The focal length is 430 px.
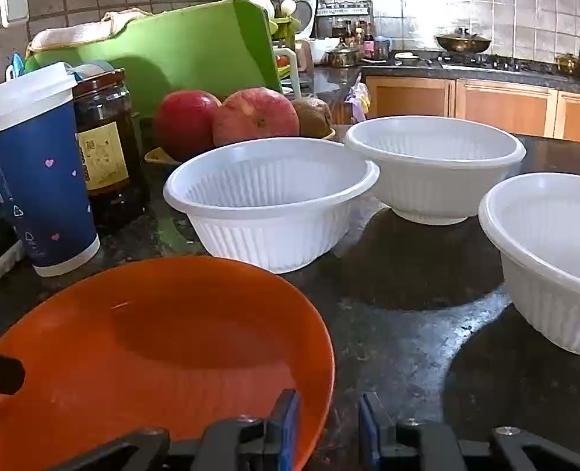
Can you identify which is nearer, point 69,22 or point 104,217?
point 104,217

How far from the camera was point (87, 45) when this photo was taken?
0.57 m

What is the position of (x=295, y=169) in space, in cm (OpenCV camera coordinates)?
(0.3, -5.0, 32.7)

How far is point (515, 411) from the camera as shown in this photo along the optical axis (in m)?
0.16

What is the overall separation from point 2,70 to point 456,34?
8.612ft

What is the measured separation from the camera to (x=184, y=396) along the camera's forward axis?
0.590 feet

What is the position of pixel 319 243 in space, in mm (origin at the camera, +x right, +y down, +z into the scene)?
(17, 4, 253)

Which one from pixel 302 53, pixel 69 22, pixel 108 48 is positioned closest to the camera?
pixel 108 48

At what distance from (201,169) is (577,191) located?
25.1cm

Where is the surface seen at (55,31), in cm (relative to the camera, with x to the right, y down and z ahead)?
(-39.3, -35.0, 59.1)

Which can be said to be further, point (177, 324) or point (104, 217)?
point (104, 217)

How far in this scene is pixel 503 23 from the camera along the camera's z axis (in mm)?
2530

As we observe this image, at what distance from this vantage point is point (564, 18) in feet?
7.70

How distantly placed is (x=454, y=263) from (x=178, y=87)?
20.37 inches

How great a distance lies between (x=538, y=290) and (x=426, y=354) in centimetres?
6.6

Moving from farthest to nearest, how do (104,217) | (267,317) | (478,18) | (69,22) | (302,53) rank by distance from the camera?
(478,18) > (302,53) > (69,22) > (104,217) > (267,317)

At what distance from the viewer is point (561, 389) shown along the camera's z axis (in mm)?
167

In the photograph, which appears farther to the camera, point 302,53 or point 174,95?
point 302,53

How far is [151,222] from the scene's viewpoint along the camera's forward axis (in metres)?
0.38

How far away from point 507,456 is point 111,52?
0.69m

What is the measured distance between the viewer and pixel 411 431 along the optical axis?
86 mm

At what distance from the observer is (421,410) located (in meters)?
0.17

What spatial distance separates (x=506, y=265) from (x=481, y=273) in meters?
0.07
